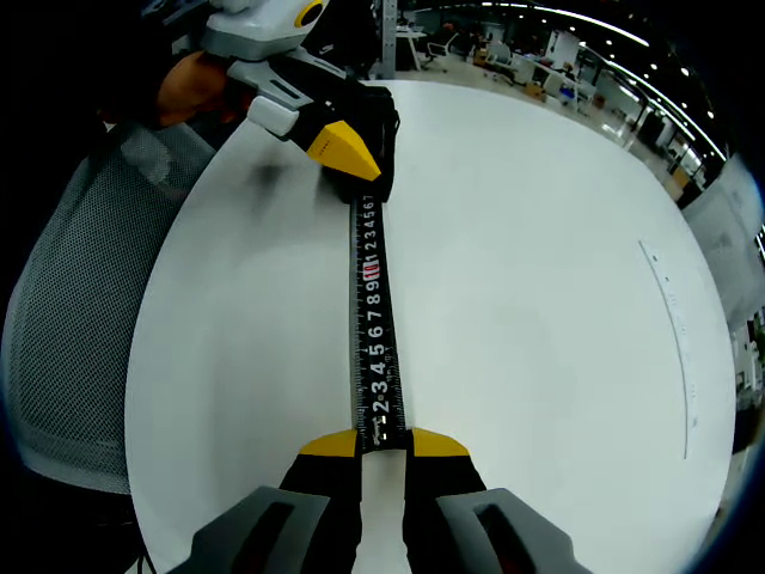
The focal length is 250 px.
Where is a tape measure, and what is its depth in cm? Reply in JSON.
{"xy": [378, 400], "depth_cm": 11.3}
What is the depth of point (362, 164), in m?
0.142
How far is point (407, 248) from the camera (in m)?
0.166
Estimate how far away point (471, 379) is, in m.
0.134
